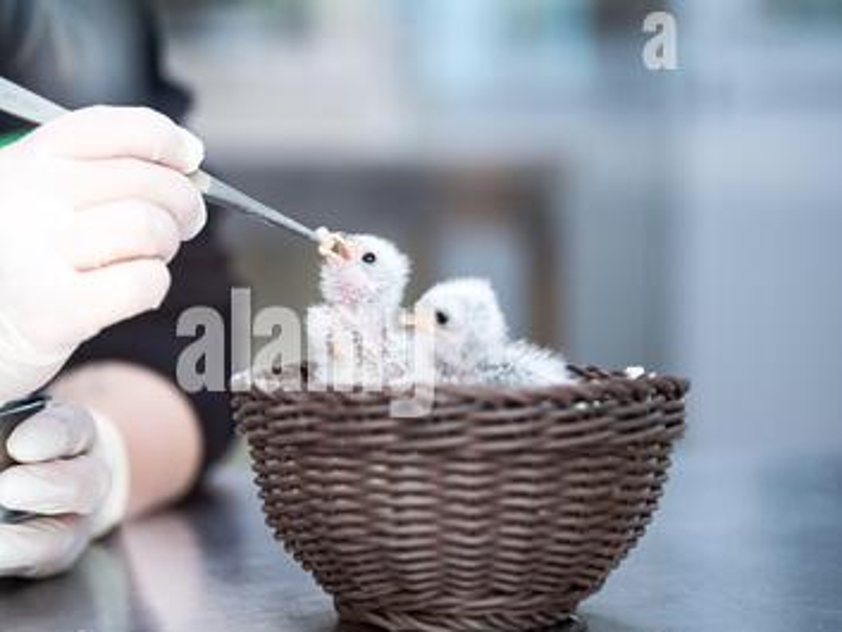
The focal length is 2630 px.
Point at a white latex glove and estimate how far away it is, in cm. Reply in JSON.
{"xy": [17, 270], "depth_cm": 102.5}
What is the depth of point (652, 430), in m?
1.002
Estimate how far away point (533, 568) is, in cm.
100.1
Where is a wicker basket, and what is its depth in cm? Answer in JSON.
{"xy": [463, 497], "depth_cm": 97.7}
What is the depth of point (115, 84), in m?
1.627
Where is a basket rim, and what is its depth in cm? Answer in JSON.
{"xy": [485, 394], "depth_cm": 96.7}
